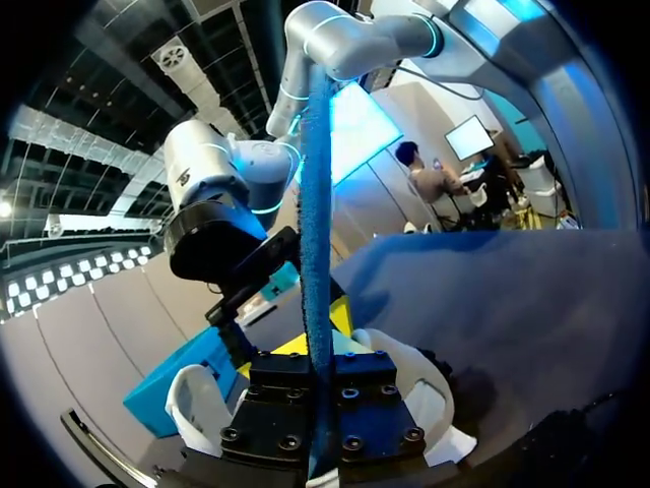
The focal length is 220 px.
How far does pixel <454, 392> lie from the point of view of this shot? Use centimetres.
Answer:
About 13.1 cm.
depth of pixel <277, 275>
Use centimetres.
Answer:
I'd estimate 164.2 cm.
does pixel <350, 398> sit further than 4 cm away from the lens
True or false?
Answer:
True
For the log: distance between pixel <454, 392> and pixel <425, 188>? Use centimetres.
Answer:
It's about 171.2 cm.
